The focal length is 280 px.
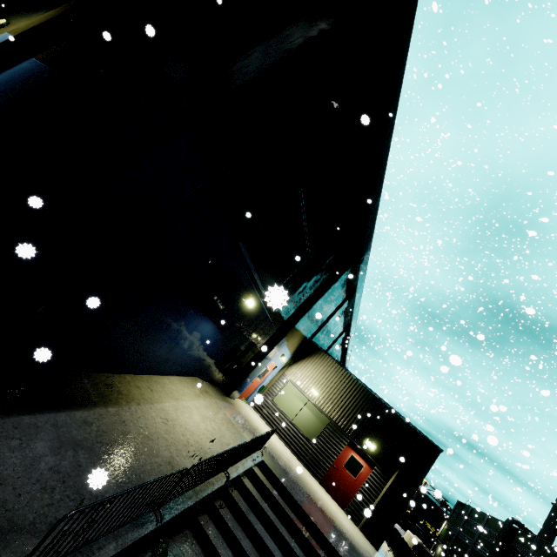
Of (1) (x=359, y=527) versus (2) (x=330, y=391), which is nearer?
(1) (x=359, y=527)

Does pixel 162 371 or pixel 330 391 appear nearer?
pixel 162 371

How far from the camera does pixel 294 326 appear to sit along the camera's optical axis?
13.1 metres

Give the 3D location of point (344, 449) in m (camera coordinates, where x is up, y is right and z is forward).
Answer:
(-8.51, 3.27, 13.86)

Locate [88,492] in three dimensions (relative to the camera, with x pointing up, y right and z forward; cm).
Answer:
(-316, -281, 412)

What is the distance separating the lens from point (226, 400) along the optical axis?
11086 millimetres

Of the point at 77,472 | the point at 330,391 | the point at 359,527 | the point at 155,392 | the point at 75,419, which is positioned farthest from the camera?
the point at 330,391

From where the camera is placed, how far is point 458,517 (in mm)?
65375

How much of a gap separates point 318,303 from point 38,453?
1121 cm

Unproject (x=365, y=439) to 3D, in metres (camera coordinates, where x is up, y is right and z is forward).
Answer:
(-8.02, 4.34, 13.83)

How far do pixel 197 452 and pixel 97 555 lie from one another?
10.2ft

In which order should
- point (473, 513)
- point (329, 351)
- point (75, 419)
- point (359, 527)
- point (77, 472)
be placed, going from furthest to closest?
1. point (473, 513)
2. point (329, 351)
3. point (359, 527)
4. point (75, 419)
5. point (77, 472)

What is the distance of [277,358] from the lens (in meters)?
14.5

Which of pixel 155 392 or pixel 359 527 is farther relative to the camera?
pixel 359 527

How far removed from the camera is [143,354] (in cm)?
727

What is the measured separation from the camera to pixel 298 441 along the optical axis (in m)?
14.3

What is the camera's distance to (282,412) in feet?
49.7

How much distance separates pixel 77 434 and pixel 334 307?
1416 cm

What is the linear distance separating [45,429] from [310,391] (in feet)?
42.0

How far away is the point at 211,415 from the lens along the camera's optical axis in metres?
8.44

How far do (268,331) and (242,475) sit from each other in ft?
19.0

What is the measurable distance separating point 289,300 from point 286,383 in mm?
6210

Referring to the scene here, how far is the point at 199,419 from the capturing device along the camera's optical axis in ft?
25.7
